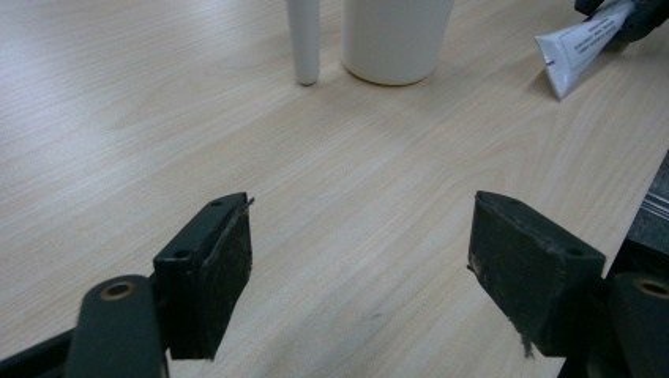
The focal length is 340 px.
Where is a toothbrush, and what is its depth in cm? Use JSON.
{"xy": [303, 59], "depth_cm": 22.2}
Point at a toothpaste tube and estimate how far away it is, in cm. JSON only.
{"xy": [570, 46], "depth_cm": 23.4}
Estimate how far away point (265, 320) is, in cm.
13.1
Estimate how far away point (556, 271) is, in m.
0.066
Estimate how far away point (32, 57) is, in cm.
25.4
